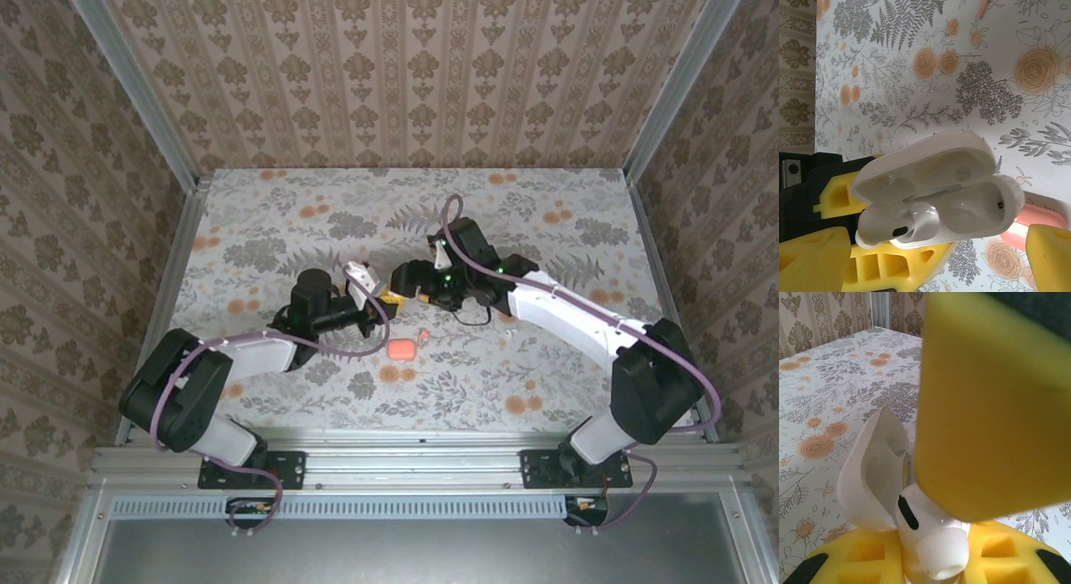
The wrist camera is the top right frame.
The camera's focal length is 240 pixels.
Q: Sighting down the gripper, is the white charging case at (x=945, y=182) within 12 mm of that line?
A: No
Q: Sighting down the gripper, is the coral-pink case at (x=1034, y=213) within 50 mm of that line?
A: No
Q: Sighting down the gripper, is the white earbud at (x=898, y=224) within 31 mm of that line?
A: Yes
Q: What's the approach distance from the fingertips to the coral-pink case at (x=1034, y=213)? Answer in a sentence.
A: The forward offset of the coral-pink case at (x=1034, y=213) from the gripper's fingertips along the gripper's axis is 9.3 cm.
